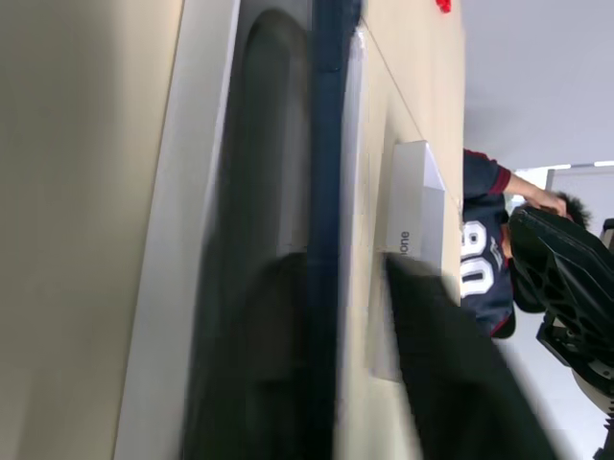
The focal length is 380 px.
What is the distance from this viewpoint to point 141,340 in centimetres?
9.4

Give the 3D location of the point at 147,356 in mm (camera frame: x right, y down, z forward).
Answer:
(-40, 31, 93)

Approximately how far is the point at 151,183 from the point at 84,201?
0.018 m

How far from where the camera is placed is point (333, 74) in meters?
0.094

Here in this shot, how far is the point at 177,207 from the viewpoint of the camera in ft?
0.325

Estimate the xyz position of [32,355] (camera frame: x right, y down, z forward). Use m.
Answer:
(-0.055, 0.025, 0.075)

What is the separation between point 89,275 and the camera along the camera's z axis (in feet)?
0.278

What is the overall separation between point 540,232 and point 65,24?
6.37 inches

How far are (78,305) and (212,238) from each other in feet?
0.112

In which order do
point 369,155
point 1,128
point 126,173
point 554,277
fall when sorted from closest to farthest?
point 1,128
point 126,173
point 554,277
point 369,155

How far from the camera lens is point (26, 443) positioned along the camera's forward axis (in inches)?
2.91

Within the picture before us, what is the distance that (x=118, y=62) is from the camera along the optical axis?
9.3 centimetres

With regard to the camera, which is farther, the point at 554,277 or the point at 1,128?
the point at 554,277

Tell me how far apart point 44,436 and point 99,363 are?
16 millimetres

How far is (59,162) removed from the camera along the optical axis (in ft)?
0.263

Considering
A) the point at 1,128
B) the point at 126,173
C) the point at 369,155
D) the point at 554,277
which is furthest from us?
the point at 369,155

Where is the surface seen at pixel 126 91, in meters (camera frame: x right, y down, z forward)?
(-0.045, -0.035, 0.094)

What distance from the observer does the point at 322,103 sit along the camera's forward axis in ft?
0.309

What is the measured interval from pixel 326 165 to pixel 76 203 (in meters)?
0.058

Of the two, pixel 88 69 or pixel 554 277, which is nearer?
pixel 88 69

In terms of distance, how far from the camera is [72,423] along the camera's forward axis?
8.1 cm

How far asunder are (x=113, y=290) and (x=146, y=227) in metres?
0.018

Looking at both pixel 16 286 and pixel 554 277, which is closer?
pixel 16 286
